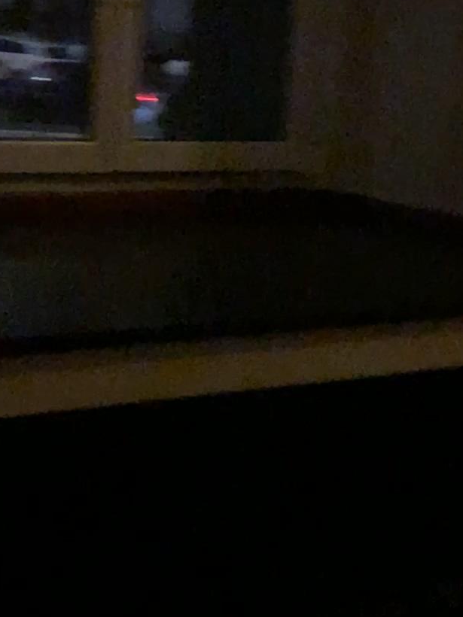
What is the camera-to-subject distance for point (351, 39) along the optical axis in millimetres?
3000

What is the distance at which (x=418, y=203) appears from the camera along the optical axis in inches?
114

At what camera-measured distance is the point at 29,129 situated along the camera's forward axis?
112 inches

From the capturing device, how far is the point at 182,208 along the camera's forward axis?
3013mm

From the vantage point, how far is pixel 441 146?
9.30ft
